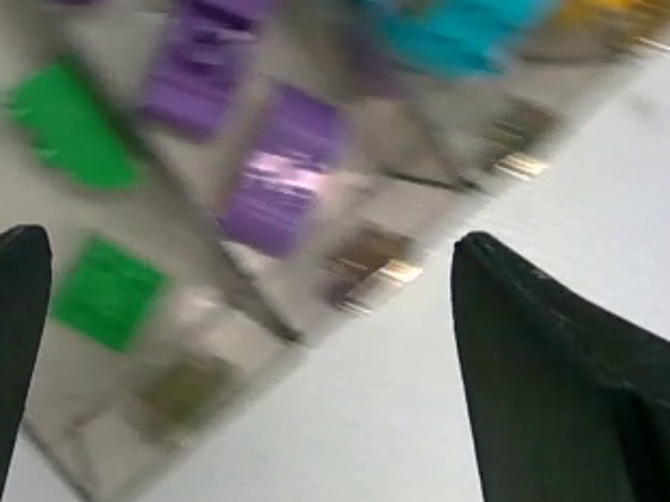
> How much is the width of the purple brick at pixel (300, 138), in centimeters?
about 2.9 centimeters
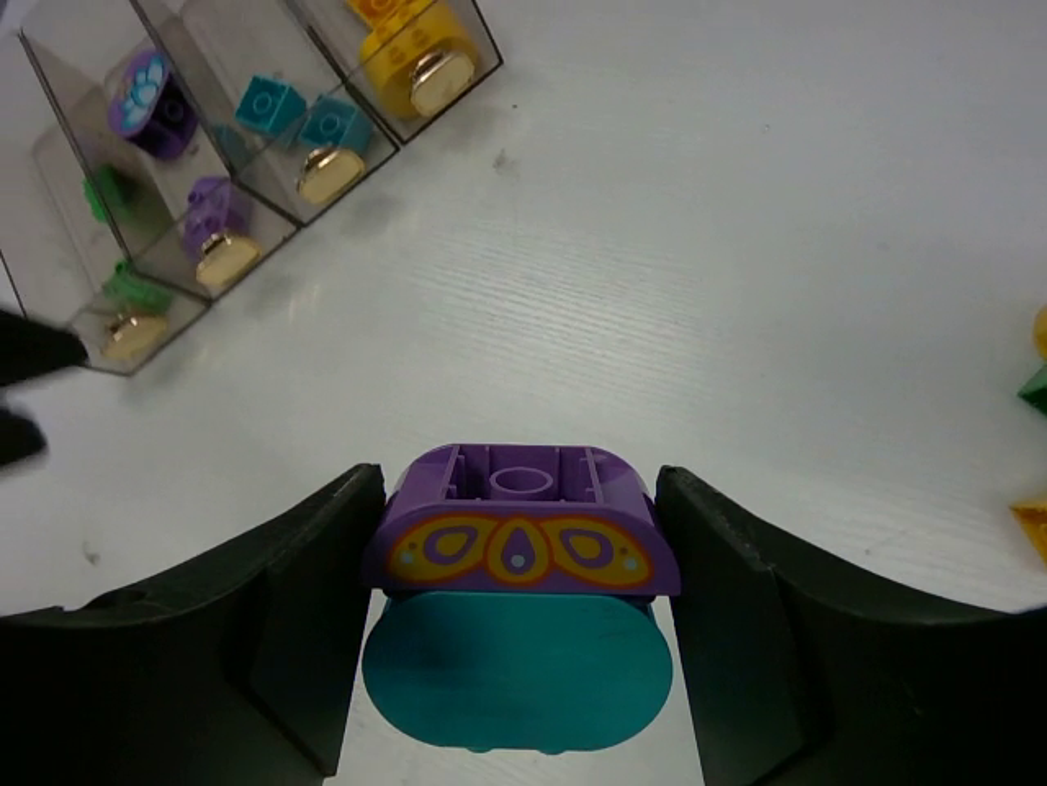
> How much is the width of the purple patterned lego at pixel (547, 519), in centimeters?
about 4.9 centimeters
